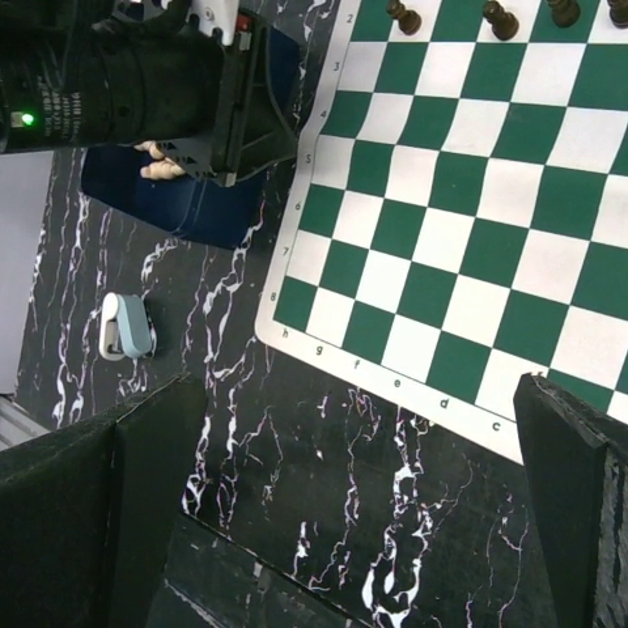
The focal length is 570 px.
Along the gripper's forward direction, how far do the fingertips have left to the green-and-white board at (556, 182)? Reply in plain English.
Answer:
18.6 cm more.
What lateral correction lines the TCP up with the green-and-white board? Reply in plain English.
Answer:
For the green-and-white board: 10.9 cm right.
